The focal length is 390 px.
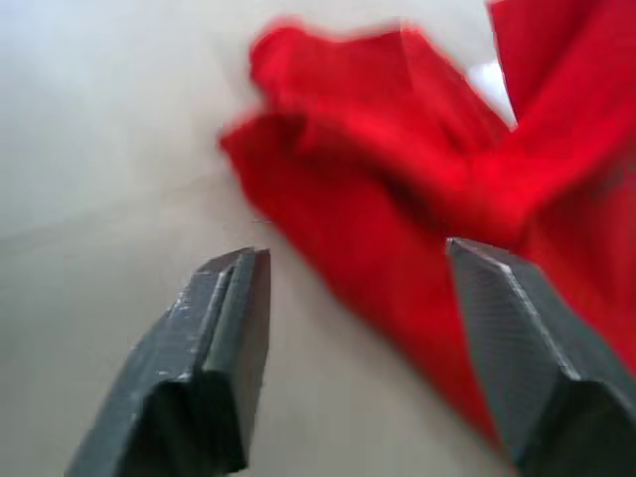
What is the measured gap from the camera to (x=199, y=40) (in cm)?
17.3

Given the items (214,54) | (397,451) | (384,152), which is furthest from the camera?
(214,54)

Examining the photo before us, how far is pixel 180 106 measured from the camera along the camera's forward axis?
0.146m

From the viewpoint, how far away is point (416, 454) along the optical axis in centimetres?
10.4

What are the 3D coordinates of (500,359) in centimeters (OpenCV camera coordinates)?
(3.3, 2.2, 7.1)

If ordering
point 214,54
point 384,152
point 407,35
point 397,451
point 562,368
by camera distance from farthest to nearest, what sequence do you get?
point 407,35
point 214,54
point 384,152
point 397,451
point 562,368

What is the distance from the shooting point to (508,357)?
68 mm

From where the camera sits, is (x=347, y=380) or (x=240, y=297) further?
(x=347, y=380)

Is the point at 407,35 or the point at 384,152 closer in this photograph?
the point at 384,152

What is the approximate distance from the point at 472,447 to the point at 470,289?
0.057 meters

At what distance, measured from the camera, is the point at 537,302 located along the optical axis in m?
0.064

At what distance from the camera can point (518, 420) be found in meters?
0.065

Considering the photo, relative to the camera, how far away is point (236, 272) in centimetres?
7.4

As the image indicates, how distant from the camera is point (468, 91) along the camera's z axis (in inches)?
8.32

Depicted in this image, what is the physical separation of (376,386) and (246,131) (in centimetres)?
9.6

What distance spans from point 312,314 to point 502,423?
0.203ft

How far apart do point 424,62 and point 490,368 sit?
0.603 feet

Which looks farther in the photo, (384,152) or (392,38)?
(392,38)

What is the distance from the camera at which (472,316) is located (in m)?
0.082

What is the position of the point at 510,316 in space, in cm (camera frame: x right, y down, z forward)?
(3.3, 1.4, 6.7)

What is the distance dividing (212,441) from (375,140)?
0.345 ft

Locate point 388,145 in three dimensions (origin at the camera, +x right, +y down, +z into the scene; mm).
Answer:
(24, -32, 135)

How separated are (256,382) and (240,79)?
13.7cm
